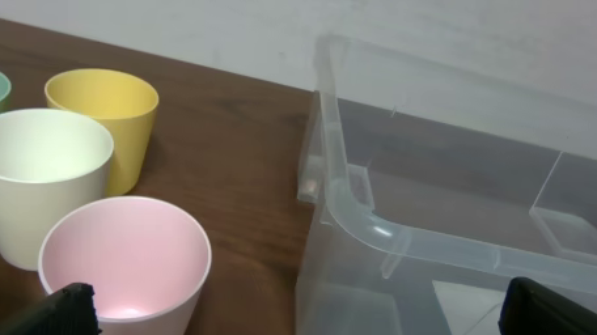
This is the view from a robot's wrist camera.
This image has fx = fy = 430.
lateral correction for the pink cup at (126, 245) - left
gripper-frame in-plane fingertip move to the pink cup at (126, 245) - 3.6 inches left / 3.1 inches down
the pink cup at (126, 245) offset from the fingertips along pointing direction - 4.7 inches
